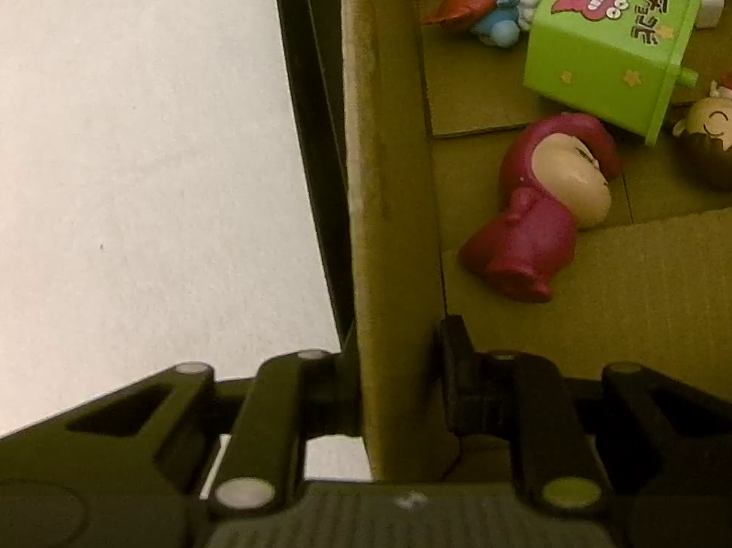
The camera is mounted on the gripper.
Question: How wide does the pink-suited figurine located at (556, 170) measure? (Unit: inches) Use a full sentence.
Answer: The real-world width of the pink-suited figurine located at (556, 170) is close to 1.4 in.

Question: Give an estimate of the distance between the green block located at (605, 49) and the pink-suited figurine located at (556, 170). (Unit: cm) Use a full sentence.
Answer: The green block located at (605, 49) and the pink-suited figurine located at (556, 170) sit about 4.3 cm from each other.

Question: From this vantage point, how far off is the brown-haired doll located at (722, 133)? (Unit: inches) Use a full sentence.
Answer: From the lens, the brown-haired doll located at (722, 133) is about 7.0 in away.

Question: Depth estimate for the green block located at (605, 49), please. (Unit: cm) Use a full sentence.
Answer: The green block located at (605, 49) sits 16.6 cm from the camera.

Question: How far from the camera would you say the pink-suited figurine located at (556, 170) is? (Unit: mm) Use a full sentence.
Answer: The pink-suited figurine located at (556, 170) appears at a camera distance of 176 mm.

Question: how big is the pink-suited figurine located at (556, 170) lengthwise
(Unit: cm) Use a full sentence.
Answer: The real-world length of the pink-suited figurine located at (556, 170) comes to approximately 6.8 cm.

